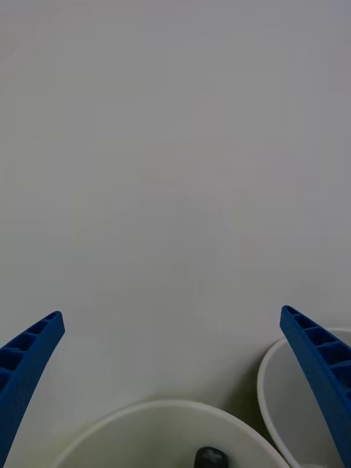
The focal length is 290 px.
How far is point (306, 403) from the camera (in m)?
0.348
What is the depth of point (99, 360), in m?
0.231
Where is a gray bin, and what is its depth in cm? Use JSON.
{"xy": [274, 387], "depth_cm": 31.5}
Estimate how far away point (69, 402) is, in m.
0.229
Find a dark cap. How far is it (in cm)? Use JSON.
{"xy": [210, 456], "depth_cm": 26.1}
